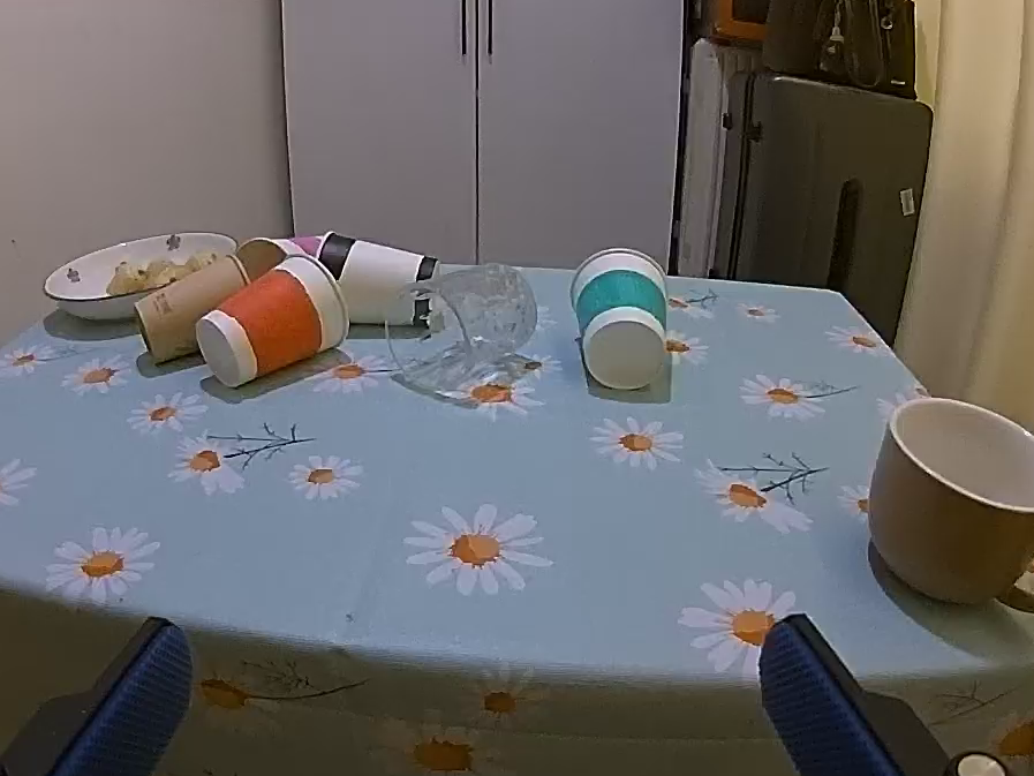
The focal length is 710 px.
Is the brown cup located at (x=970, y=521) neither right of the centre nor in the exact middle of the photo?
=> no
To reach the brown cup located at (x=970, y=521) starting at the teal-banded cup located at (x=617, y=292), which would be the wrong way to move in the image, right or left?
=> left
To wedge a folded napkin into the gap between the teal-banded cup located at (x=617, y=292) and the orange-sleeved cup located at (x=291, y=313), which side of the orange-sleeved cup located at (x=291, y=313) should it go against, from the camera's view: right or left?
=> right
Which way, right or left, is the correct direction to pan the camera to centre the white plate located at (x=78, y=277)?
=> left
